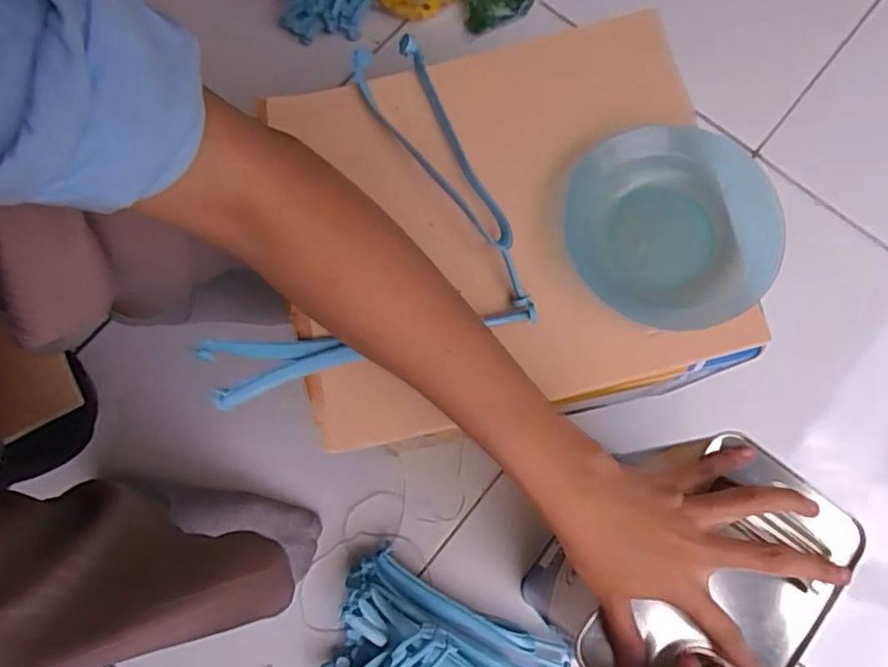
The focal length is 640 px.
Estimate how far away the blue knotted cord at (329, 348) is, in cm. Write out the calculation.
Edges: (196, 348), (510, 248)
Actual span ≈ 20.9 cm
Apparent span = √((510 − 196)² + (348 − 248)²) = 330 px
Depth = focal length × actual span ÷ apparent span = 640 × 20.9 ÷ 330 = 40.5 cm
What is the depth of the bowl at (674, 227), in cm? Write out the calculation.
Edges: (563, 227), (785, 227)
Actual span ≈ 14.0 cm
Apparent span = 785 − 563 = 222 px
Depth = focal length × actual span ÷ apparent span = 640 × 14.0 ÷ 222 = 40.4 cm
